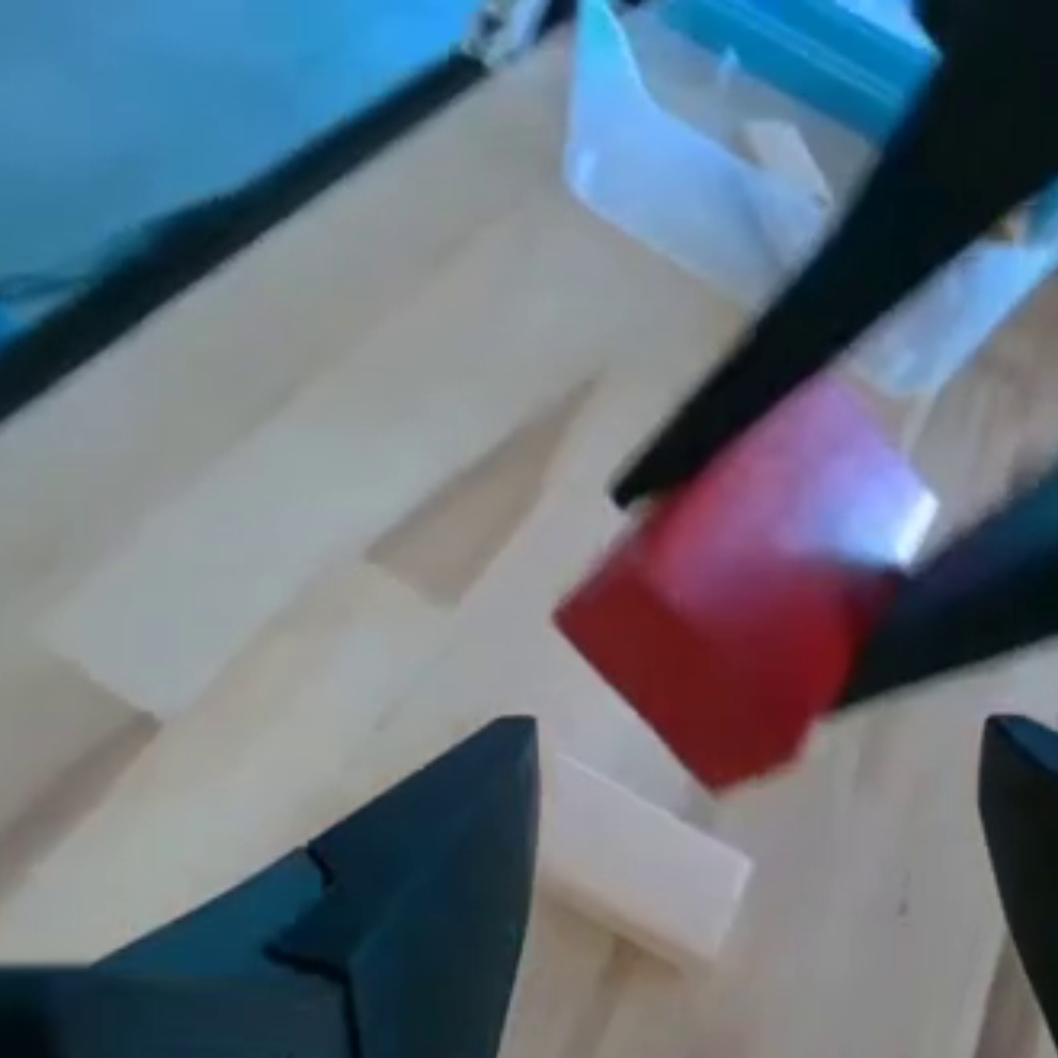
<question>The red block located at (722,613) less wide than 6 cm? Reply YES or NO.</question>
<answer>YES.</answer>
